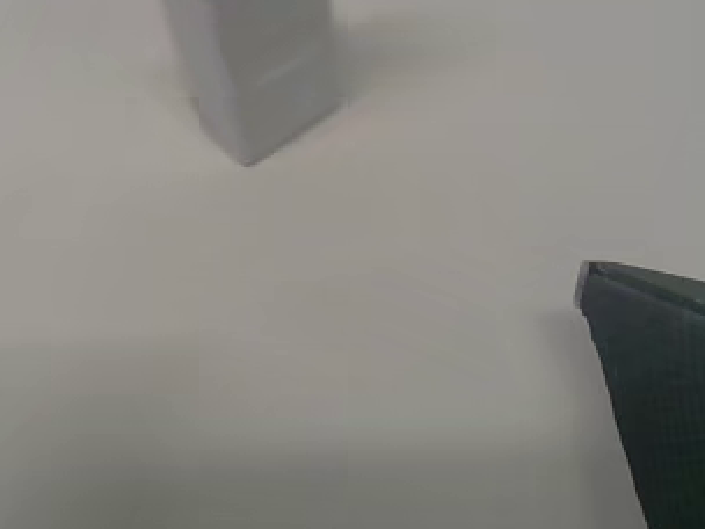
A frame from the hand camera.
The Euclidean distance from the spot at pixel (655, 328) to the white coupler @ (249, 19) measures 6.2 cm.
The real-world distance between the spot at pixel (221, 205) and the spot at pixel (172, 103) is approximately 2.3 cm.
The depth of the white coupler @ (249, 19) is 11.8 cm.
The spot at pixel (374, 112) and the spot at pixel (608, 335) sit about 5.8 cm from each other.
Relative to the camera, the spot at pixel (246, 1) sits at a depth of 11.6 cm.
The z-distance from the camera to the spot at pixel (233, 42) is 11.9 cm.
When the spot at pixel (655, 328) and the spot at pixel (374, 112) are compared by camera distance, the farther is the spot at pixel (374, 112).
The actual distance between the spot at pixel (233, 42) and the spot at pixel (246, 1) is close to 0.6 cm.
